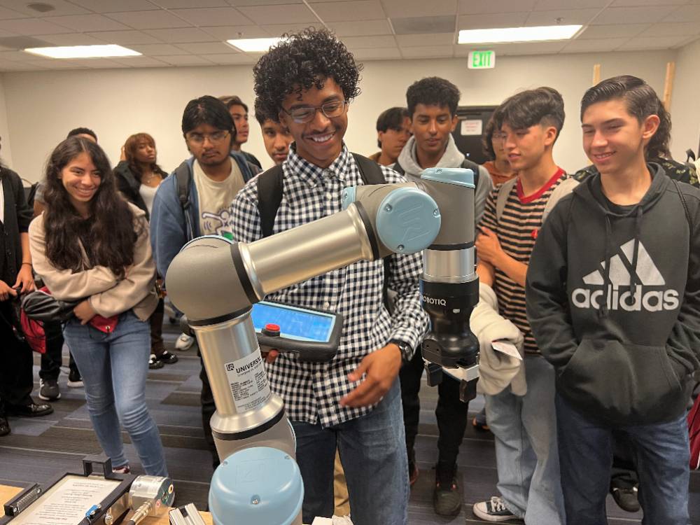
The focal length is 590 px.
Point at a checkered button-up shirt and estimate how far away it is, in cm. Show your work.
Location: (334, 290)
Edge pixels: (292, 148), (353, 416)
Size in pixels = √((353 - 292)² + (416 - 148)²) = 275 px
Real size ≈ 60.1 cm
Depth = focal length × real size / size in pixels = 590 × 60.1 / 275 = 128.9 cm
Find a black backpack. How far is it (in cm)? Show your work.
Location: (276, 198)
Edge pixels: (257, 190), (389, 255)
Size in pixels = √((389 - 257)² + (255 - 190)²) = 147 px
Real size ≈ 32.3 cm
Depth = focal length × real size / size in pixels = 590 × 32.3 / 147 = 129.6 cm
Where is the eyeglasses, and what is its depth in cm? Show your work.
Location: (311, 110)
Edge pixels: (287, 114), (349, 103)
Size in pixels = √((349 - 287)² + (114 - 103)²) = 63 px
Real size ≈ 12.8 cm
Depth = focal length × real size / size in pixels = 590 × 12.8 / 63 = 119.9 cm
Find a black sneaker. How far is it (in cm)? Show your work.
Location: (446, 494)
Edge pixels: (445, 472), (448, 515)
Size in pixels = √((448 - 445)² + (515 - 472)²) = 43 px
Real size ≈ 15.6 cm
Depth = focal length × real size / size in pixels = 590 × 15.6 / 43 = 214.0 cm
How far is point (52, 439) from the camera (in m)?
2.637
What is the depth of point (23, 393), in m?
2.845
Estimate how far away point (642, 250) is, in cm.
148.1
